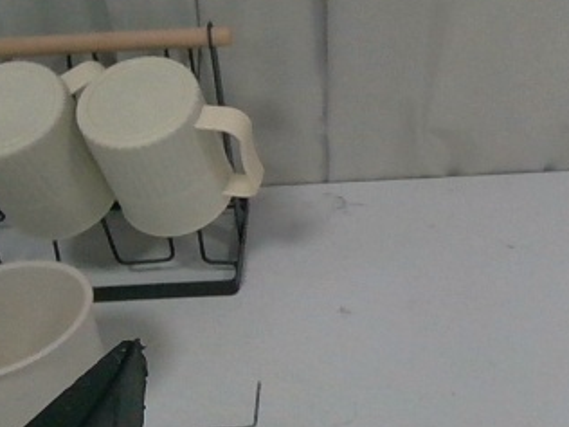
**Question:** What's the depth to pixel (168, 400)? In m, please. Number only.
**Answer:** 0.453

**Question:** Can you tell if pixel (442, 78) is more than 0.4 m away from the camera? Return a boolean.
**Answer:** true

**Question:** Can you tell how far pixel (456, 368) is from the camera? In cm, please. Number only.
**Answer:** 45.2

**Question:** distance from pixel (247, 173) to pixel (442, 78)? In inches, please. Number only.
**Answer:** 7.9

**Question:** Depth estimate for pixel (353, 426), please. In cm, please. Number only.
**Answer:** 42.3

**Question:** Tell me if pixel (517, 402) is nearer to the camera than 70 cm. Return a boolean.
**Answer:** true

